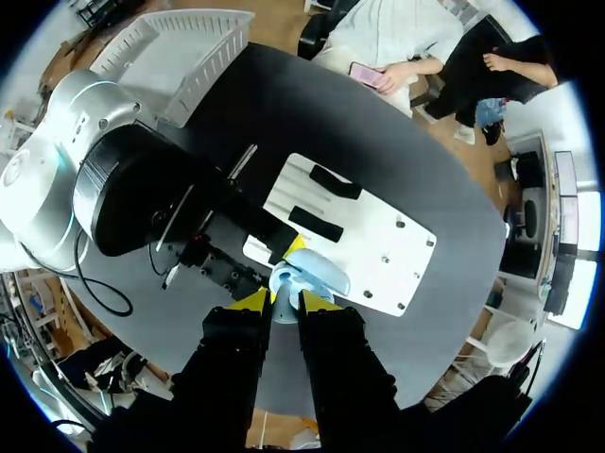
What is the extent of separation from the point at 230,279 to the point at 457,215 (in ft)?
1.402

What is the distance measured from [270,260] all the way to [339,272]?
5.28 inches

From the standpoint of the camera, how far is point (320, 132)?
281mm

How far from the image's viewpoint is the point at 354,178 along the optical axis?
0.286 metres

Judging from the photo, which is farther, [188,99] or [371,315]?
[371,315]

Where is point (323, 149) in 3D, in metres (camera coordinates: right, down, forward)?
(0.047, -0.105, 0.281)

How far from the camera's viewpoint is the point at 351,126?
0.936 ft

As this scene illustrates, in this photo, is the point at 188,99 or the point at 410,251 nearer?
the point at 188,99

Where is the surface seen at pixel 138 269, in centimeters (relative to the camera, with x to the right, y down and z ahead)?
(-25.6, 8.2, 25.5)

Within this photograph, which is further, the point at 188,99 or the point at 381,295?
the point at 381,295

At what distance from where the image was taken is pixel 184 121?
0.253 m

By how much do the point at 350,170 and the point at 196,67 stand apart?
269 millimetres

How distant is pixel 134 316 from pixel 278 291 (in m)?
0.339

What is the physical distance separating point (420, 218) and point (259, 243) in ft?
0.894

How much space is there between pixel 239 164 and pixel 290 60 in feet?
0.937

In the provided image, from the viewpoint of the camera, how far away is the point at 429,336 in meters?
0.312

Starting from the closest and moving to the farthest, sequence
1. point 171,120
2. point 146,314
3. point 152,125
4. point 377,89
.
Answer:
1. point 152,125
2. point 171,120
3. point 146,314
4. point 377,89

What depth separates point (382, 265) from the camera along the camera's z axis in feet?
0.938

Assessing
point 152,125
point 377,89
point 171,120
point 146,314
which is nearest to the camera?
point 152,125

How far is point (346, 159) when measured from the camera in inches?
11.22

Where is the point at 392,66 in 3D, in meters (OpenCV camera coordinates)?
(0.360, -0.549, 0.485)

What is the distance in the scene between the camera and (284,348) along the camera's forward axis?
281 millimetres

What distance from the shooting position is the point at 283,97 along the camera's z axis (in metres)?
0.274
